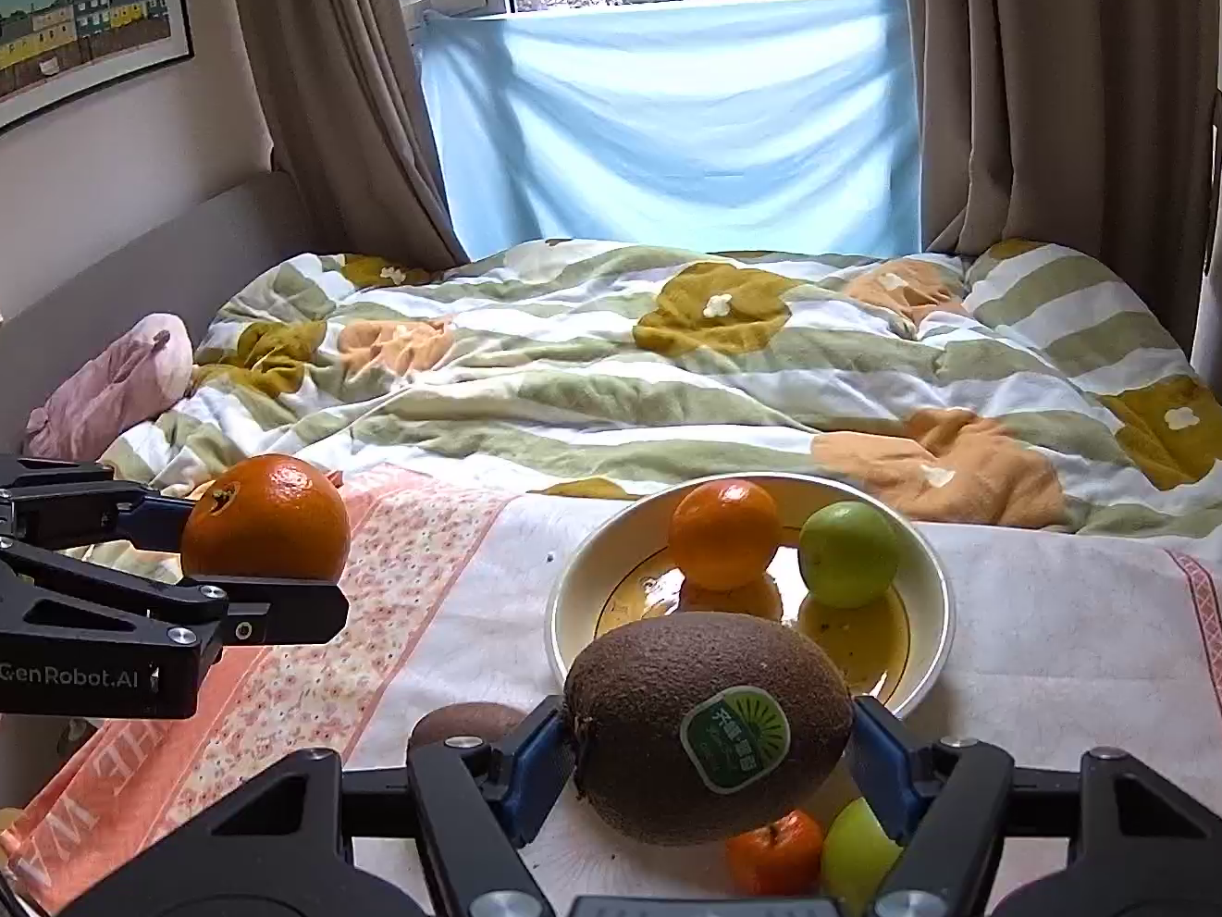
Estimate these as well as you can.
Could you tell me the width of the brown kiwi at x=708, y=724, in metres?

0.051 m.

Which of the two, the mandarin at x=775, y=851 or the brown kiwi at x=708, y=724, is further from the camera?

The mandarin.

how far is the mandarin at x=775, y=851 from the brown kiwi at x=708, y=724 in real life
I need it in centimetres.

15.4 cm.

